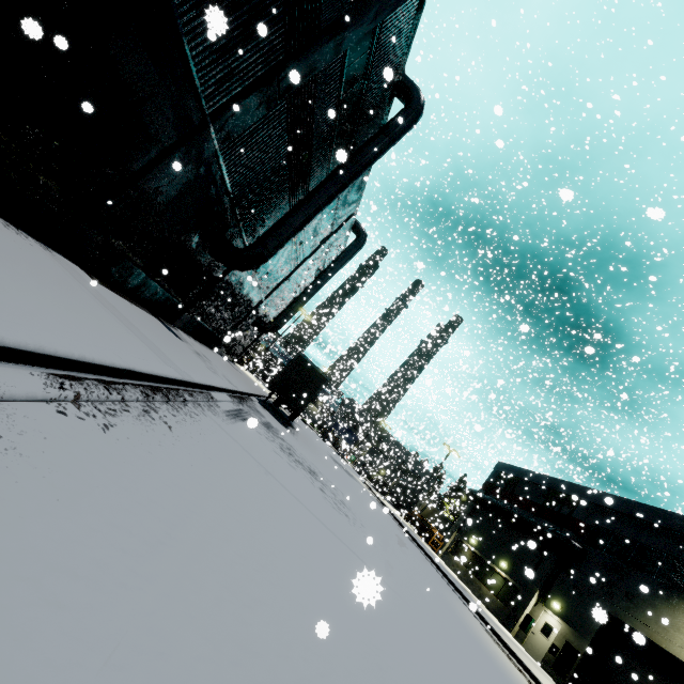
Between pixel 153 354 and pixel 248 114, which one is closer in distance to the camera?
pixel 153 354

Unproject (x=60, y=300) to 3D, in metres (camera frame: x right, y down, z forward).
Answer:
(-4.11, -0.60, 5.00)

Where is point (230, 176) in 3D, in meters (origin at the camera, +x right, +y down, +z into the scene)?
(-3.76, -5.56, 11.51)

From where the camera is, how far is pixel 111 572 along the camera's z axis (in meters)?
2.11

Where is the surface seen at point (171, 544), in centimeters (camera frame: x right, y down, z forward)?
(-139, 165, 279)

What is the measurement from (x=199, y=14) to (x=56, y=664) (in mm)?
9819

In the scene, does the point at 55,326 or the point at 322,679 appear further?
the point at 55,326

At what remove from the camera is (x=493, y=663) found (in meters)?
9.76

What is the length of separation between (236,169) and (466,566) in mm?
32946

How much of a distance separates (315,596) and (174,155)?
9913mm

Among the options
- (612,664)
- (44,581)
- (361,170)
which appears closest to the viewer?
(44,581)

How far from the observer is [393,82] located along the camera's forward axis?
15.9 m

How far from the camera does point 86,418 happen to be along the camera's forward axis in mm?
3391

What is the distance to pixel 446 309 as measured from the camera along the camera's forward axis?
435 inches

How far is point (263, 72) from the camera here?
30.6 feet

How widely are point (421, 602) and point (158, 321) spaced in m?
12.3

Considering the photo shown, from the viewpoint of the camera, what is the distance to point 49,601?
167 cm

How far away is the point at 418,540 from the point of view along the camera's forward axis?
26969mm

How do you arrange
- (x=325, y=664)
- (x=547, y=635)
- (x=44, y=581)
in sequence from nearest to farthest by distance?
(x=44, y=581) → (x=325, y=664) → (x=547, y=635)

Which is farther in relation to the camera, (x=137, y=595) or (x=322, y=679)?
(x=322, y=679)

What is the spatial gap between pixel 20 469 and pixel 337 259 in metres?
27.8

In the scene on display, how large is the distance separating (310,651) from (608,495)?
27628 millimetres

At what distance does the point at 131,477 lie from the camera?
316 centimetres
